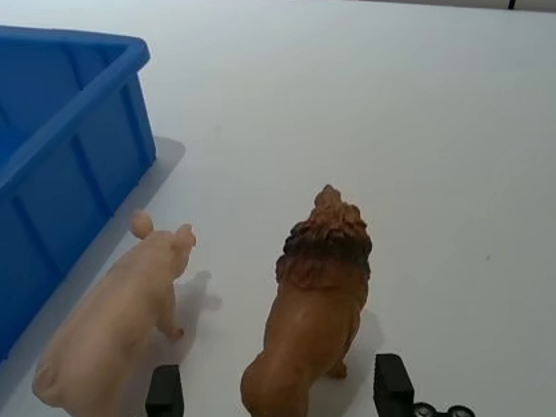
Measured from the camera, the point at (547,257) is 25.2 centimetres away.
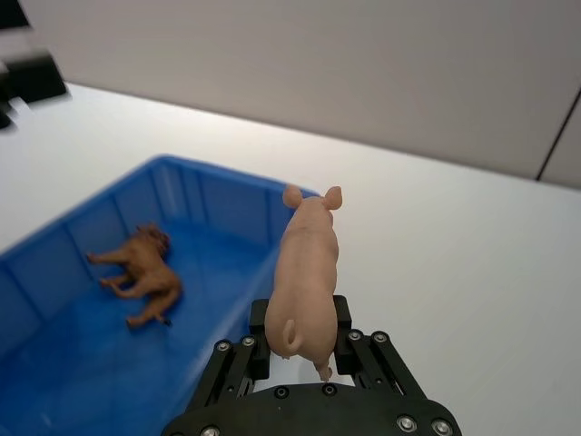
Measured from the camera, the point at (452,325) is 28.1 centimetres away.
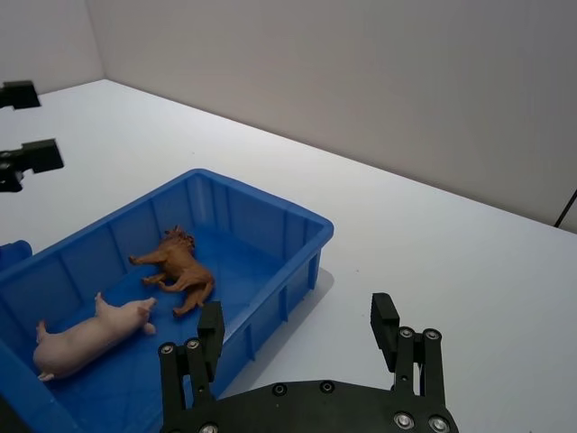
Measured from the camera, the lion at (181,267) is 33.5 centimetres away.
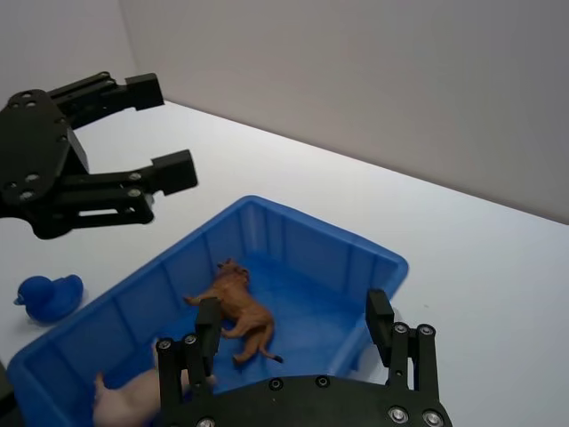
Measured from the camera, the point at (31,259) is 40.4 centimetres away.
